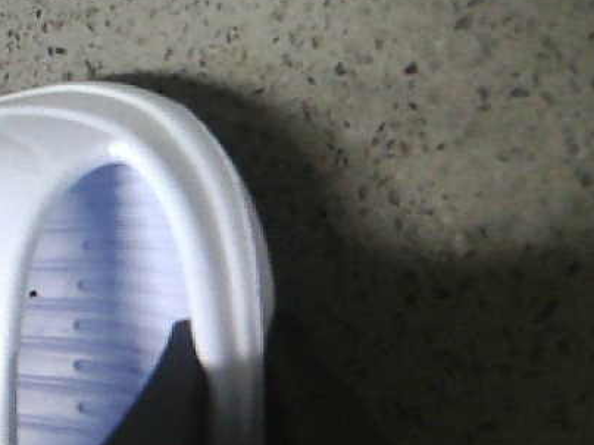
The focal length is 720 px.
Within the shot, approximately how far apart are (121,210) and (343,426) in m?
0.077

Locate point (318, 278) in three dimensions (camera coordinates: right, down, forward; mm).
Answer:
(4, 11, 143)

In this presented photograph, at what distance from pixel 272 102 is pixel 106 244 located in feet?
0.149

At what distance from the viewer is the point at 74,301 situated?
15.1 cm

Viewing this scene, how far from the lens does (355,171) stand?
0.139 metres

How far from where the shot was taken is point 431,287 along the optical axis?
13.3 cm

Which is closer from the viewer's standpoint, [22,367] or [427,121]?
[427,121]

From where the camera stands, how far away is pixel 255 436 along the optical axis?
90mm

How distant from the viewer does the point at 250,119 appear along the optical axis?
5.91 inches

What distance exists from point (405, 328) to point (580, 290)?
1.19 inches

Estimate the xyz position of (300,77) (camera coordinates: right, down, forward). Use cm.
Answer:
(0.1, -2.9, 14.5)

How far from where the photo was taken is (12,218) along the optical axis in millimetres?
129

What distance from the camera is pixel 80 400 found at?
0.151 meters

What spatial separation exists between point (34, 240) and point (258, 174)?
47mm

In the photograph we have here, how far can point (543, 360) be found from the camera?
125 millimetres

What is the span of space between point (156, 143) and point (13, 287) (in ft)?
0.119

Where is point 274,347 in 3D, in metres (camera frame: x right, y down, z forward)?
(-0.003, 0.017, 0.102)

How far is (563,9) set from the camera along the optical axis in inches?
4.82

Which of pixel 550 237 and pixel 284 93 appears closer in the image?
pixel 550 237

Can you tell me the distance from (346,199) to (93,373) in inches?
2.54
